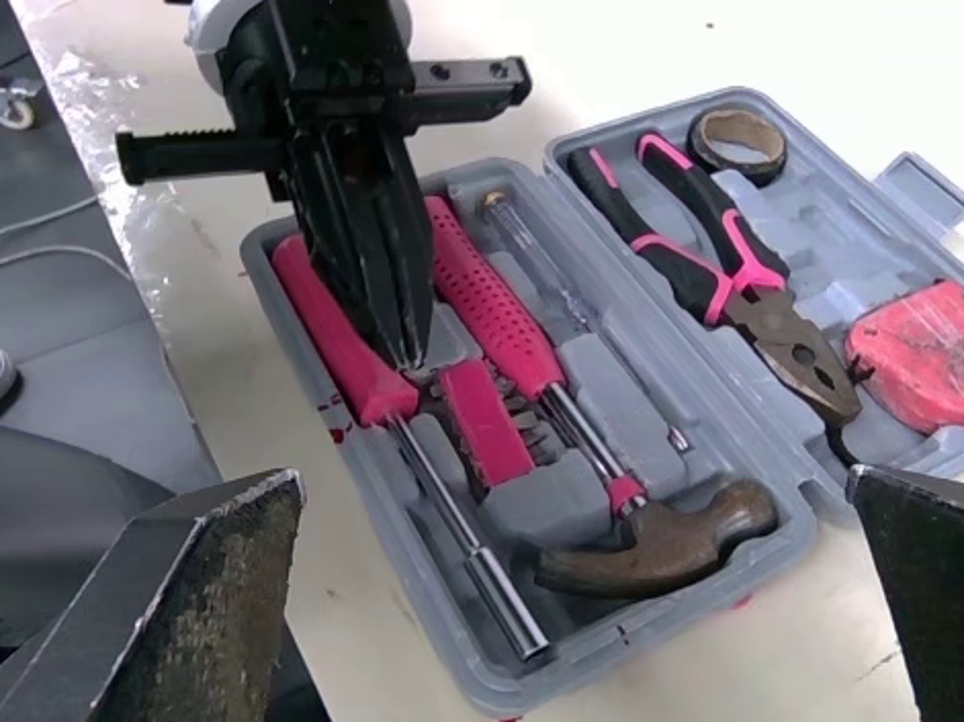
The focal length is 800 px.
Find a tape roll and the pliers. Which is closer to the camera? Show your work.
Tape roll: at (729, 140), depth ~ 35.0 cm
Pliers: at (725, 264), depth ~ 30.5 cm
Depths: 30.5 < 35.0
Closer: pliers
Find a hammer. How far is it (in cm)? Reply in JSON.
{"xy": [584, 442], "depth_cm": 25.5}
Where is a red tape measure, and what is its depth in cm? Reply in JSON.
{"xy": [938, 358], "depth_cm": 27.6}
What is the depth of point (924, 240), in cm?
31.2
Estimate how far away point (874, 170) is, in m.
0.359
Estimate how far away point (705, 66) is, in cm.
39.8
